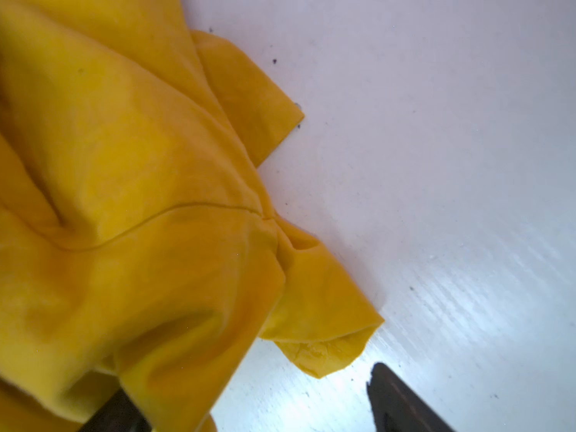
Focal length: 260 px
measured fingertip distance to the cloth near x=74, y=76: 12.0 cm
